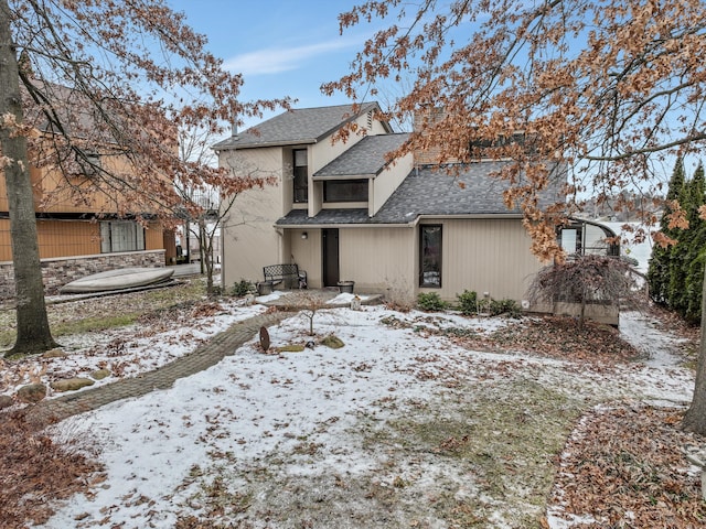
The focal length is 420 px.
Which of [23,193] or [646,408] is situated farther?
[23,193]

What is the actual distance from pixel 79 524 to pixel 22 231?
6.29 meters

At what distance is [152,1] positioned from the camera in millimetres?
8086

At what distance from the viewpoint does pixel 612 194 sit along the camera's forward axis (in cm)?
658

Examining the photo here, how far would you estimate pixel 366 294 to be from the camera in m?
14.3

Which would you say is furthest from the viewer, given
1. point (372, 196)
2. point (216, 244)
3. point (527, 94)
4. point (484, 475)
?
point (216, 244)

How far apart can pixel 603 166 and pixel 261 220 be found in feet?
38.2

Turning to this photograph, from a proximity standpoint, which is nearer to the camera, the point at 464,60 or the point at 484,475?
the point at 484,475

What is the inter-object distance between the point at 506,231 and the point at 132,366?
10.8m

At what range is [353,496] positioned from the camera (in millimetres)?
3871

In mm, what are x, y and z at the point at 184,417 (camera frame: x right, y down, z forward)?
(-2138, 1941, 5340)

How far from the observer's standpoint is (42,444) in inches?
164

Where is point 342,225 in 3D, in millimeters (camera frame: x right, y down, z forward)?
(-355, -1326, 14227)

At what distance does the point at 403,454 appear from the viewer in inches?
183

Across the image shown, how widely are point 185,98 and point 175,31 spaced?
127 cm

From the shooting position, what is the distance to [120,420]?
16.7 ft

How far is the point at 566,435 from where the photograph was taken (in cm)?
516

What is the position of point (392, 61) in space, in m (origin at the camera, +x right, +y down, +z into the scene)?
(0.59, -3.07, 6.34)

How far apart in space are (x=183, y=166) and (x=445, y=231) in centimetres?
852

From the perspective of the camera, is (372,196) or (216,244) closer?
(372,196)

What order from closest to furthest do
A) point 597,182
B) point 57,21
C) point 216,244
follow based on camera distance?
point 597,182 < point 57,21 < point 216,244

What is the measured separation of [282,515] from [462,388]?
12.9 feet

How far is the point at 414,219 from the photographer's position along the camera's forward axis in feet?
44.2
